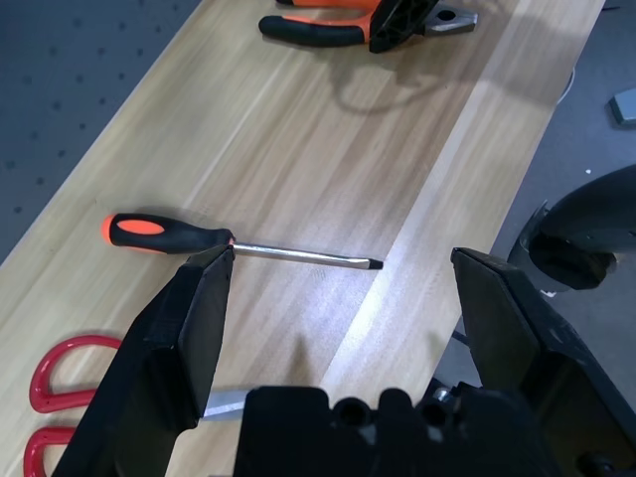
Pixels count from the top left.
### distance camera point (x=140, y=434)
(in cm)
7.0 cm.

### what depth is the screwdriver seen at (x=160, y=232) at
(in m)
0.246 m.

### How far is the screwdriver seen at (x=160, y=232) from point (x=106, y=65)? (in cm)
13.5 cm.

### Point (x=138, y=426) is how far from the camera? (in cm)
7.0 cm.

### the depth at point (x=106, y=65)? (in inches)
11.0 in.

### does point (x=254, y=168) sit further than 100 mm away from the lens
Yes.

